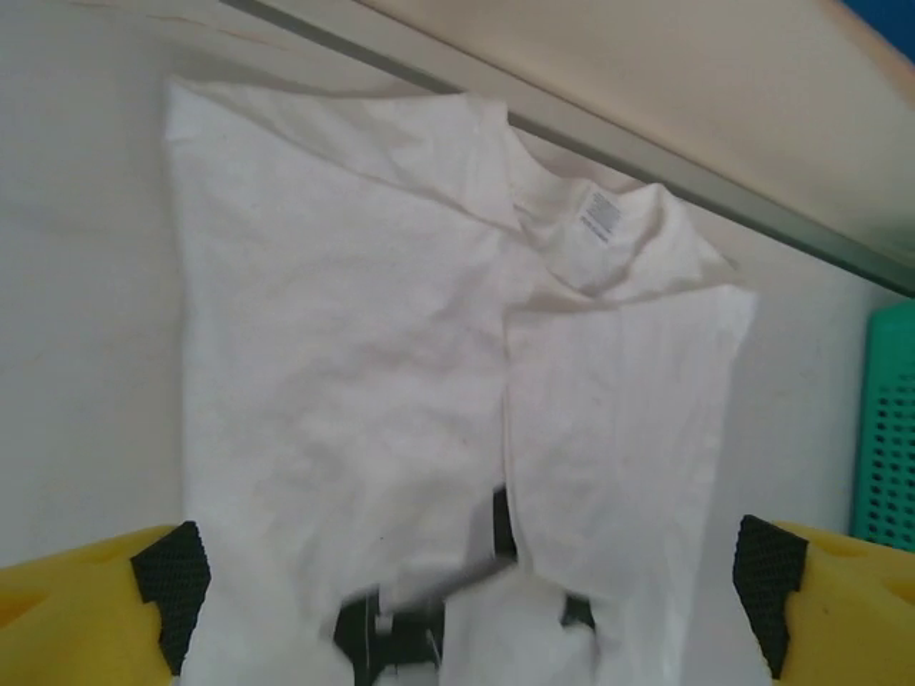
- Poking the back wall rail near [686, 172] so it moves toward the image's vertical centre line: left or right side?
(A) left
(B) right
- B
- Splitting the image down the middle, would the right piece hold more or less of the back wall rail near [686, 172] than the left piece?
(A) more
(B) less
- A
